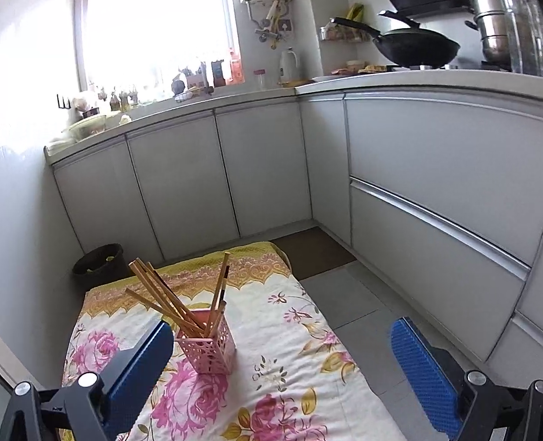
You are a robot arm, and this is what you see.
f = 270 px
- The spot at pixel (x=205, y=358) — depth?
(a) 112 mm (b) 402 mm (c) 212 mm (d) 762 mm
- b
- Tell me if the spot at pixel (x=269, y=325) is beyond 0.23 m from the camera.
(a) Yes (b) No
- a
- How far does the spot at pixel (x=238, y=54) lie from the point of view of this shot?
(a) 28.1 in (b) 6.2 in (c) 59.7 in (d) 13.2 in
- c
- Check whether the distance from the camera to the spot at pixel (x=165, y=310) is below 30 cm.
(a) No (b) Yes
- a
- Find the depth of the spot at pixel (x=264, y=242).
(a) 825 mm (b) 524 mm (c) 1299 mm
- a
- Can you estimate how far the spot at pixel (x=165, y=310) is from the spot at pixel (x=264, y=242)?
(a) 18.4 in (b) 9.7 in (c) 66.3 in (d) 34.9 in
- a
